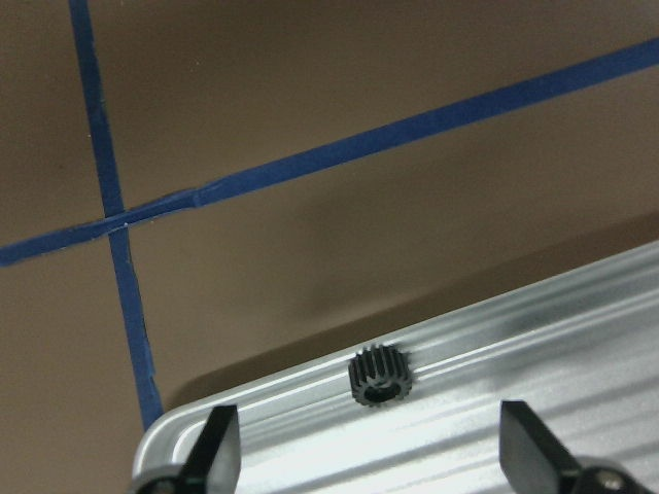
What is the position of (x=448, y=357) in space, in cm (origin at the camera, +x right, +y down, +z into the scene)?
(4.3, 4.1, 17.8)

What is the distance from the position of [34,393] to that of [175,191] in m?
0.113

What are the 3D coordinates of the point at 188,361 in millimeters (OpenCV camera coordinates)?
(-60, 48, 202)

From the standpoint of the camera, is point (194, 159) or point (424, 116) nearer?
point (424, 116)

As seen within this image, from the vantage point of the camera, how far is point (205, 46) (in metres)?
0.217

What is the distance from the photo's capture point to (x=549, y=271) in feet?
0.576

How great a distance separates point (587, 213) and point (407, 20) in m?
0.105

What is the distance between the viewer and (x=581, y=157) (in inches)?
6.97

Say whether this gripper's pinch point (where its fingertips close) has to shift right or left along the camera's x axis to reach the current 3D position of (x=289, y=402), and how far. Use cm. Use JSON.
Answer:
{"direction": "left", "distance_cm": 2.8}

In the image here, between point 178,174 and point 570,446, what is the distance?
188mm

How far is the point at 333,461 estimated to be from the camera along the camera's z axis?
7.21 inches

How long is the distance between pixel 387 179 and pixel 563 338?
8.7cm

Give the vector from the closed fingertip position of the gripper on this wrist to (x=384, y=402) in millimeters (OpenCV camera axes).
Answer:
(7, -2, 12)

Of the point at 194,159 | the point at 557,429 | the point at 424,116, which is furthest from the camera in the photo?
the point at 194,159

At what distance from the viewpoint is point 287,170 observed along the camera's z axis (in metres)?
0.202

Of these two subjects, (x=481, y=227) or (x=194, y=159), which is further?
(x=194, y=159)

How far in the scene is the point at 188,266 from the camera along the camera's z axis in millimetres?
207

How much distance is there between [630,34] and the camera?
0.178 metres

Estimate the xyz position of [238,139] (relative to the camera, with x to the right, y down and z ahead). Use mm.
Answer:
(-40, -47, 208)

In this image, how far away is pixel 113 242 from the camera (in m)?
0.216

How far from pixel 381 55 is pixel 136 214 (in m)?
0.127

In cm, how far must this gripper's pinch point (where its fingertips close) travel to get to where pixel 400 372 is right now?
2.0

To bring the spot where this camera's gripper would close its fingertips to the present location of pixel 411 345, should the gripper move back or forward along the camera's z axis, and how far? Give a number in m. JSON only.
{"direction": "forward", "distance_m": 0.019}

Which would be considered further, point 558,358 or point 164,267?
point 164,267

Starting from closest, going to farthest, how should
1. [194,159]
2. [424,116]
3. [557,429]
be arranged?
1. [557,429]
2. [424,116]
3. [194,159]

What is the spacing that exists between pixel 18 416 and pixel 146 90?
0.161 meters

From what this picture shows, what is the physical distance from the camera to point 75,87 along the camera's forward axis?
0.230 m
